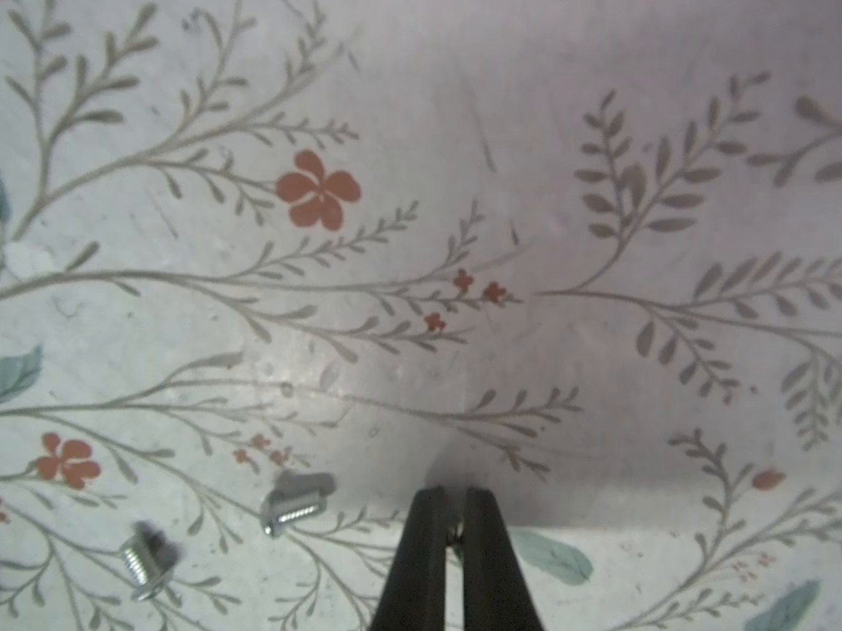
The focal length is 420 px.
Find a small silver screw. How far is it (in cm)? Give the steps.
Pixel: (144, 570)
Edges: (121, 548), (158, 592)
Apparent size = √((158 - 121)² + (592 - 548)²) = 57 px
Real size ≈ 1.4 cm
Depth = focal length · real size / apparent size = 420 · 1.4 / 57 = 10.3 cm
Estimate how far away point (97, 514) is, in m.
0.103
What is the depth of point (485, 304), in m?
0.083
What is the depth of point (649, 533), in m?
0.099
